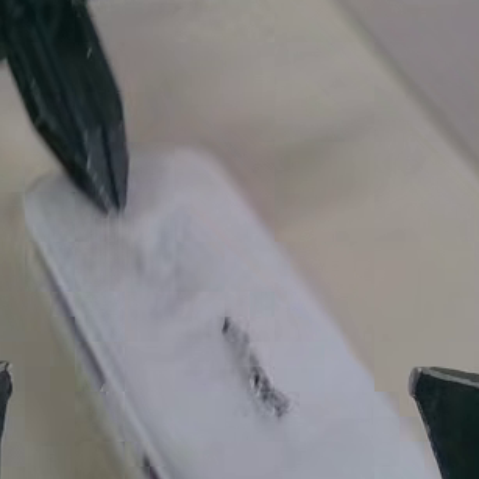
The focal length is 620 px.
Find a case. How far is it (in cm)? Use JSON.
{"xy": [255, 459], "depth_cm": 18.9}
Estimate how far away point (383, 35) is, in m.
0.319
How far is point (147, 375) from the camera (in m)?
0.199
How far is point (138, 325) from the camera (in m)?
0.206
